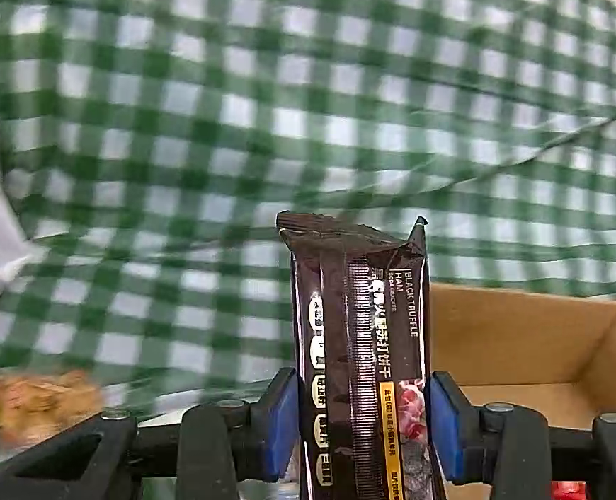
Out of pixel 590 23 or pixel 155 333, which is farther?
pixel 590 23

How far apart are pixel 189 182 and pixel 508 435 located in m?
0.513

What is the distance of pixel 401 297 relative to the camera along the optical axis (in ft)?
0.471

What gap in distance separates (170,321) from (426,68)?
41.0cm

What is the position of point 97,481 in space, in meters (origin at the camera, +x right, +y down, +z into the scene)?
(-0.033, 0.035, 0.071)

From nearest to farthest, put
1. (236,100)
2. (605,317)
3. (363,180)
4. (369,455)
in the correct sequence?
(369,455)
(605,317)
(236,100)
(363,180)

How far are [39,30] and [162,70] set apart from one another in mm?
141

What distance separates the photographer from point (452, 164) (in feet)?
2.019

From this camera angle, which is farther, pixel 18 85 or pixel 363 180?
pixel 363 180

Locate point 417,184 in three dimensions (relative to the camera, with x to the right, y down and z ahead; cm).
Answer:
(12.8, -7.7, 60.9)

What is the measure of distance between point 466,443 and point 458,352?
0.358m

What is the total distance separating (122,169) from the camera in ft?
1.762

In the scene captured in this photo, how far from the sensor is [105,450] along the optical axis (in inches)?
3.12

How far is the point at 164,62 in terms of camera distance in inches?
19.21

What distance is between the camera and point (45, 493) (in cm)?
6.6

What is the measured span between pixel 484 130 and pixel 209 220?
35.8 centimetres

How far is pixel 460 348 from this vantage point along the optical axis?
0.427 m

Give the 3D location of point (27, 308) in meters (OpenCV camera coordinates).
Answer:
(-0.258, 0.052, 0.431)

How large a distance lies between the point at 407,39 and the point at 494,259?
11.72 inches

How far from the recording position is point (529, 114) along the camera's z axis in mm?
641

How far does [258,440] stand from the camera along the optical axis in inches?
3.58

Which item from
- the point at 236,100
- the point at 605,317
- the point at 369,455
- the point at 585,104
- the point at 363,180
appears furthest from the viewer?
the point at 585,104

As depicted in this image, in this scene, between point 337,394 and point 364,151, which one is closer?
point 337,394
